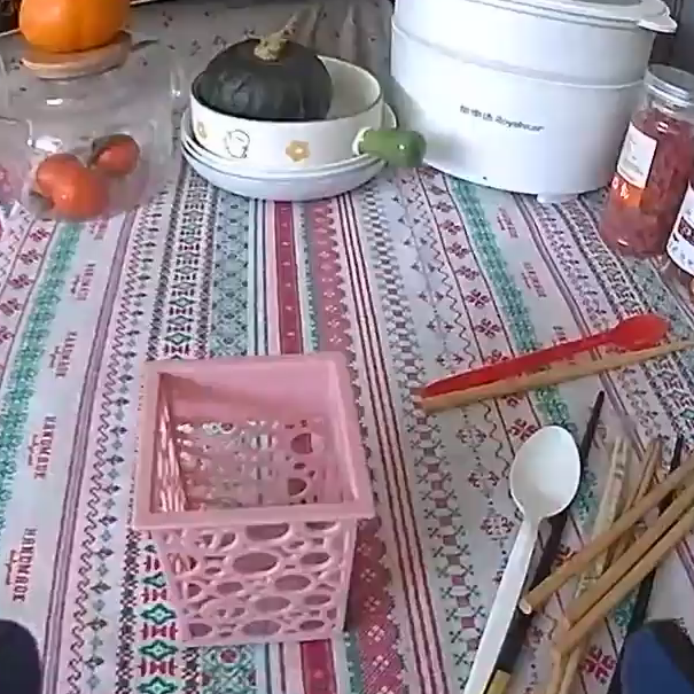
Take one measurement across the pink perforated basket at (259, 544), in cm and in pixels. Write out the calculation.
Real size ≈ 11.7 cm
Opposite edges: (245, 358), (259, 641)
Size in the image = √((259 − 245)² + (641 − 358)²) = 283 px
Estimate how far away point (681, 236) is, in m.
0.459
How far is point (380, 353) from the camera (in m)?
0.422
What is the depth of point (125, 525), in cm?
33.4
